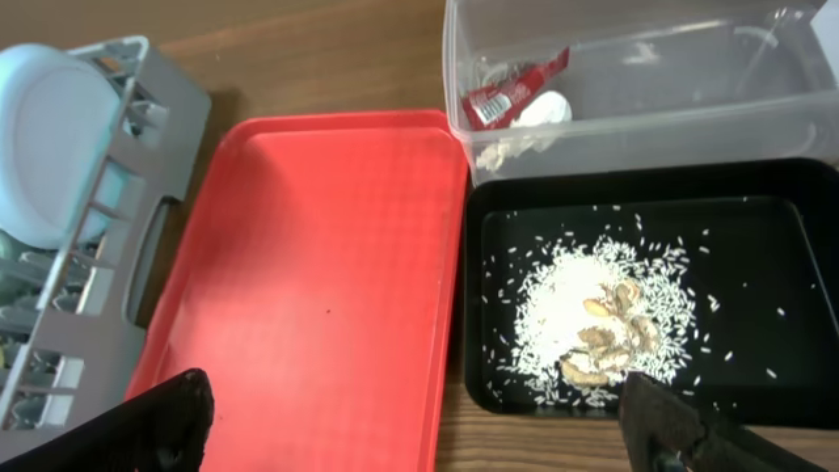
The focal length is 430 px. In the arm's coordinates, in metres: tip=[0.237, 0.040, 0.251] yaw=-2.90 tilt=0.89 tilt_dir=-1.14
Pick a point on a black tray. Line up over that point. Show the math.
Black tray: at (787, 223)
Going straight down, the gripper lands at: (490, 421)
Offset right in the image ≈ 0.238 m
Offset up in the image ≈ 0.141 m
Image right, in the arm's axes = (cos(yaw), sin(yaw)) = (cos(-2.90), sin(-2.90)) = (-0.971, -0.239)
Image up, in the arm's axes = (-sin(yaw), cos(yaw)) = (0.239, -0.971)
Move = offset right × image right + offset up × image up = 0.238 × (-0.971, -0.239) + 0.141 × (0.239, -0.971) = (-0.197, -0.194) m
Target = tip + move = (0.237, 0.040) + (-0.197, -0.194) = (0.040, -0.154) m
Length of the move = √((-0.197)² + (-0.194)²) = 0.276 m
Lined up already (within 0.02 m)? 0.276 ≥ 0.02, so no
